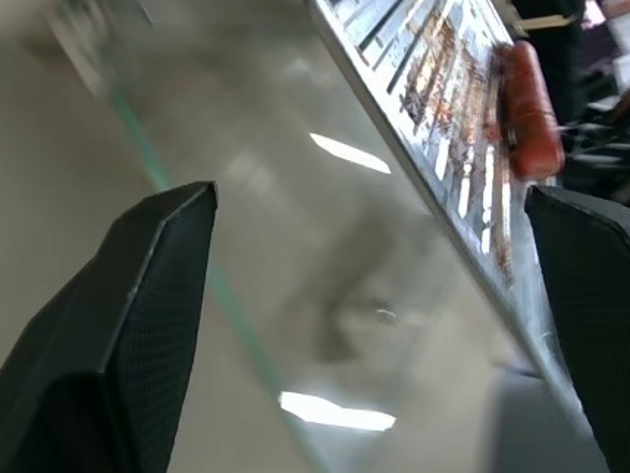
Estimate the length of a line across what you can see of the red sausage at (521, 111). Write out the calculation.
Real span ≈ 1.9 cm
Edges: (505, 113), (551, 108)
Span in pixels = sqrt((551 - 505)^2 + (113 - 108)^2) = 46 px
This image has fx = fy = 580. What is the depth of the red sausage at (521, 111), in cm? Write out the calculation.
Depth = focal length * real span / span in pixels = 580 * 1.9 / 46 = 24.0 cm
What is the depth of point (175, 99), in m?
0.202
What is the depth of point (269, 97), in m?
0.250
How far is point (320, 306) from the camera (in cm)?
21.9
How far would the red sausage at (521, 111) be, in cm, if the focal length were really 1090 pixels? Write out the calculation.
Depth = focal length * real span / span in pixels = 1090 * 1.9 / 46 = 45.0 cm
